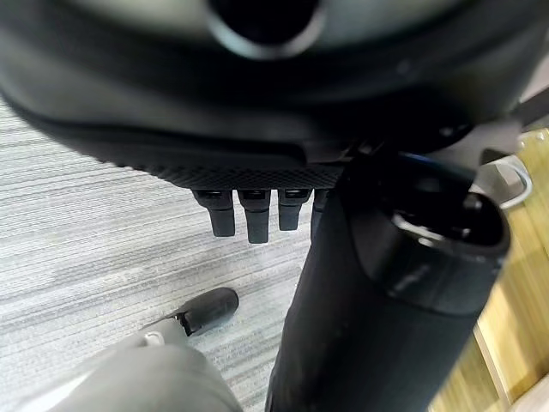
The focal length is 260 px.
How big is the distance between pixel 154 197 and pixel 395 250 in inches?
23.84

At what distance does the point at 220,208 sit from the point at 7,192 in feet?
2.063

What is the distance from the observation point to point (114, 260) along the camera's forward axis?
0.526 metres

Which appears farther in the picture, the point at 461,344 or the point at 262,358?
the point at 262,358

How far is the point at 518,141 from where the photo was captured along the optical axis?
63 millimetres

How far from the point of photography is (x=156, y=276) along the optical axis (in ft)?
1.764

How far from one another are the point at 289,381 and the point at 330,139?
0.225 feet

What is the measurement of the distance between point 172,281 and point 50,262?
22.7 centimetres

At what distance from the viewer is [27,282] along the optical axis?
484mm

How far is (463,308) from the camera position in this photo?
0.049 meters

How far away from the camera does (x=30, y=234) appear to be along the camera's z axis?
50.0 cm

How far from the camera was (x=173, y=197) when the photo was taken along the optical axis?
57.7 centimetres

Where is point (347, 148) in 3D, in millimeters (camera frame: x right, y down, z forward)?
(14, -16, 60)

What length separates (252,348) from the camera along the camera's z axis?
559 millimetres

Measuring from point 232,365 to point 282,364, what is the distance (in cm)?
54.1

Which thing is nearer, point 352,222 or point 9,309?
point 352,222

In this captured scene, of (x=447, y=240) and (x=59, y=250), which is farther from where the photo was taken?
(x=59, y=250)

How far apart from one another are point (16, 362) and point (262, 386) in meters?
0.456

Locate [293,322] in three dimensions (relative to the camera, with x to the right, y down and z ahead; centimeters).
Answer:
(0.2, 3.1, 7.7)

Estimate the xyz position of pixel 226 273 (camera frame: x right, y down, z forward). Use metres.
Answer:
(-0.135, 0.125, 0.575)

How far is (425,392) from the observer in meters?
0.058
